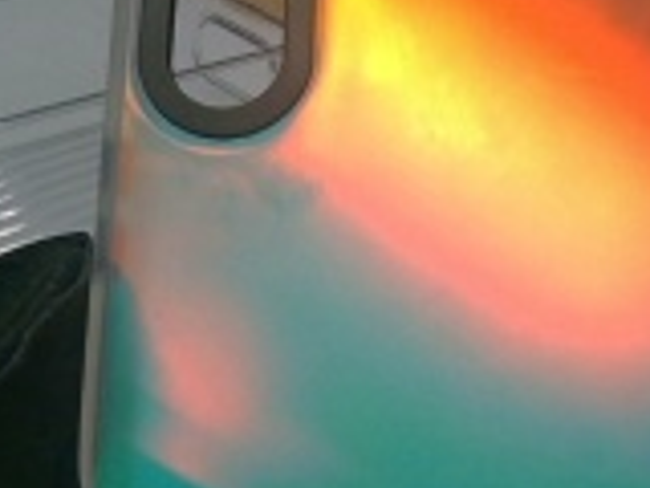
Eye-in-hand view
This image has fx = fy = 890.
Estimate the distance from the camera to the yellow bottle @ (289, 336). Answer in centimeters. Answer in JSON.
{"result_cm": null}
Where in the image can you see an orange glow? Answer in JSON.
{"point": [542, 160]}
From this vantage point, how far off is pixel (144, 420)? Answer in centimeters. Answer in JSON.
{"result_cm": 8.5}
